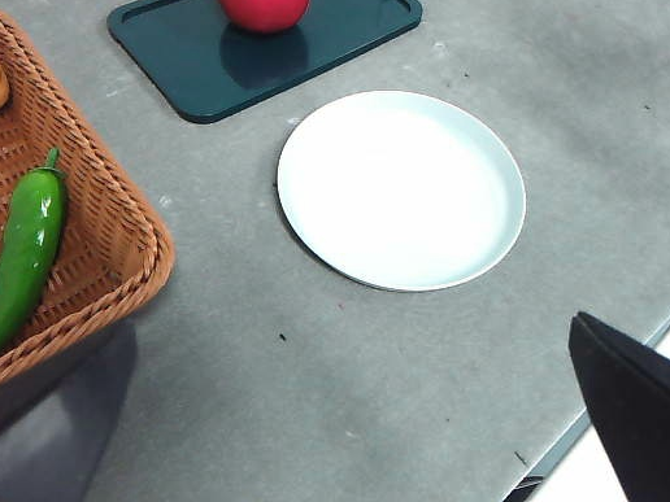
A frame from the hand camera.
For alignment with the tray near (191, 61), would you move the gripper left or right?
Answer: Left, that's it.
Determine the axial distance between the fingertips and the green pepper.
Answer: About 0.211 meters, forward only.
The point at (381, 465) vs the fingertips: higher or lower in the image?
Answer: In the image, the point at (381, 465) appears lower than the fingertips.
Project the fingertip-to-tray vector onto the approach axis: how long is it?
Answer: 0.416 meters more.
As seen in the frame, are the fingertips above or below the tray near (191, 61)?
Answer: The fingertips appear below the tray near (191, 61) in the frame.
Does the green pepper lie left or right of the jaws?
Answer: Left!
